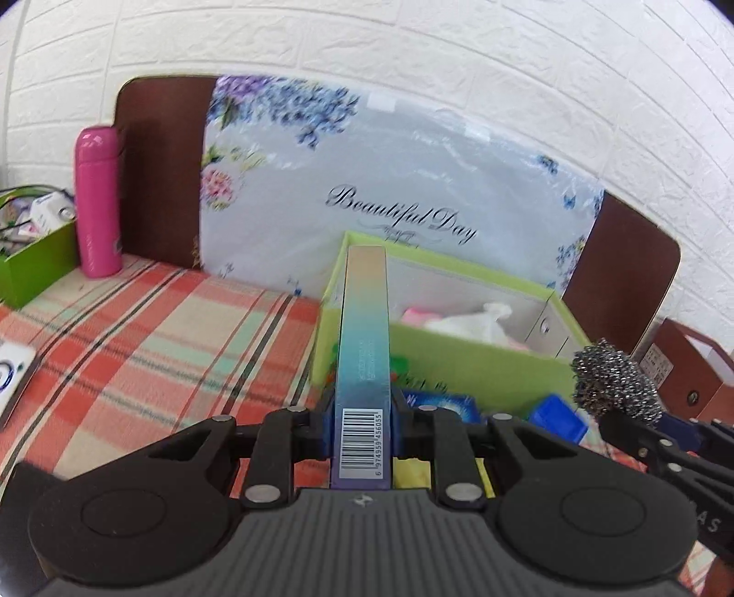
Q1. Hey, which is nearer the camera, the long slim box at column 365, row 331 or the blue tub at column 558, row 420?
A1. The long slim box.

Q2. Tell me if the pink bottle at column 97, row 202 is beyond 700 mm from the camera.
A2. No.

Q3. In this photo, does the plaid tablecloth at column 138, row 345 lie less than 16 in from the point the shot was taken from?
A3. Yes.

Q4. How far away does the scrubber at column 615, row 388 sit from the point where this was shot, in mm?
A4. 140 mm.

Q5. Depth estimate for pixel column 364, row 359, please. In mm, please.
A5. 132 mm.

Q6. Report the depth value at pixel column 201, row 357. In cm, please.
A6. 29.2 cm.

